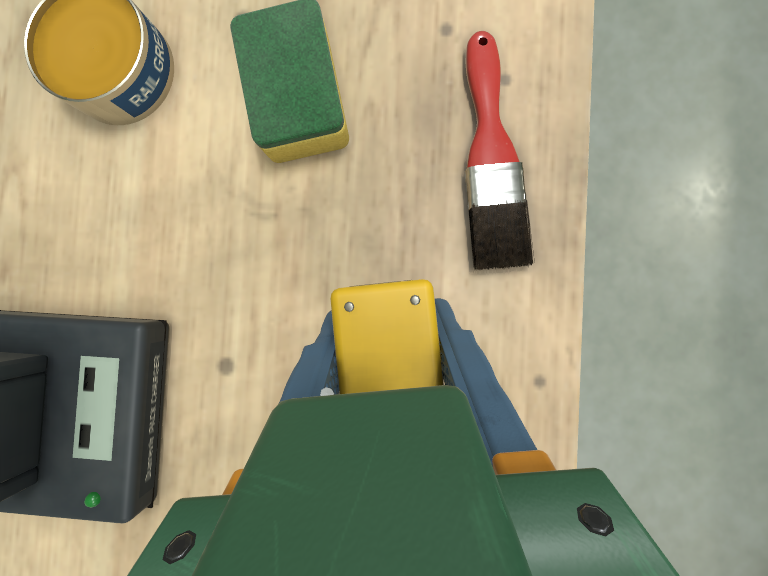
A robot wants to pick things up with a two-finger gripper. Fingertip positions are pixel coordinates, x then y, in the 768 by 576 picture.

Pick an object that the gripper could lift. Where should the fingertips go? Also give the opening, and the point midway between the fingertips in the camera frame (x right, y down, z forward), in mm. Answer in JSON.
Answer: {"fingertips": [[450, 157], [528, 147]], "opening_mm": 59, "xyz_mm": [80, -103, 231]}

